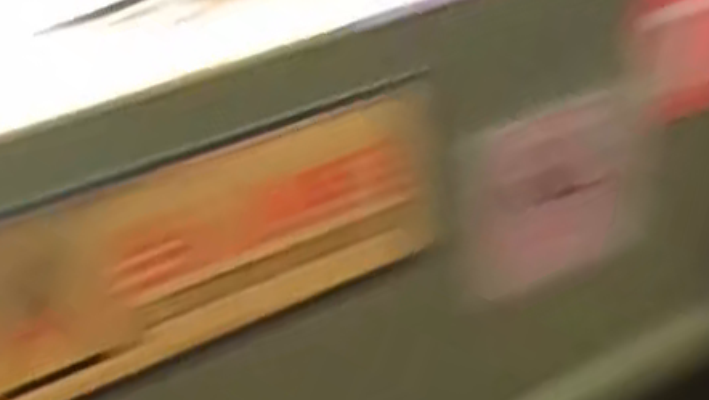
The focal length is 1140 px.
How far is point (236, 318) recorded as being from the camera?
0.580m

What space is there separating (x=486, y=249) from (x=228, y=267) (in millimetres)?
175

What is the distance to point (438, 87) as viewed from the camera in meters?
0.608

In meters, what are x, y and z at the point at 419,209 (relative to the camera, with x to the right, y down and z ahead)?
(0.036, 0.006, 0.629)

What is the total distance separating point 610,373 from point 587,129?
0.161 meters

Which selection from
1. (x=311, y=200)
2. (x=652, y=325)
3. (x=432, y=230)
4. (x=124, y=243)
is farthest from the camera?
(x=652, y=325)

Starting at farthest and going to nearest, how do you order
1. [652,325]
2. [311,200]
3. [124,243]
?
[652,325] > [311,200] > [124,243]

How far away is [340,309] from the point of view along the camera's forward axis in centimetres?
62.2

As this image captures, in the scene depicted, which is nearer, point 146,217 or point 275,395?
point 146,217

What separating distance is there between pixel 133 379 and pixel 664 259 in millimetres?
359

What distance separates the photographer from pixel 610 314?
72.5cm

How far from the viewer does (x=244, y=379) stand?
23.51 inches

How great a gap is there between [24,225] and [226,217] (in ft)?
0.320

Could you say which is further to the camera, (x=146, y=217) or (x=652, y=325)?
(x=652, y=325)

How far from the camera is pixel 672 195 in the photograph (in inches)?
28.58

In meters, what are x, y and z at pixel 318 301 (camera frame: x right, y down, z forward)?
(-0.019, 0.055, 0.613)

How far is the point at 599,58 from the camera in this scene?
67.4 centimetres

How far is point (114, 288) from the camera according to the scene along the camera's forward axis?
52.4 cm

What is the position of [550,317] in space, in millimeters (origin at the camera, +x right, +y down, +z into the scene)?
(122, 73, 706)

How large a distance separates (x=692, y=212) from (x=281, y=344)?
295mm

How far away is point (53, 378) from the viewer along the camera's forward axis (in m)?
0.524

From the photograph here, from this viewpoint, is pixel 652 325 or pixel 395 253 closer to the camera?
pixel 395 253

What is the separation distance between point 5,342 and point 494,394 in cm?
31.5
